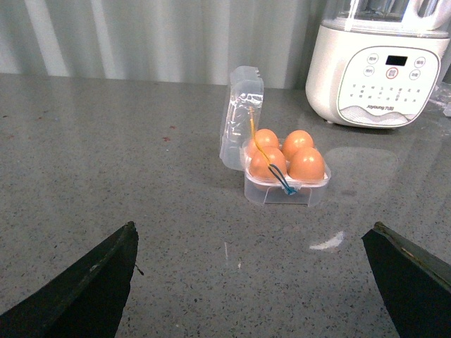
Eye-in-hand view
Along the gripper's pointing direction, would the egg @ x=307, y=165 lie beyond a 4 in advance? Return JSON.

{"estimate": true}

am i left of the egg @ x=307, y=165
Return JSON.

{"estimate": true}

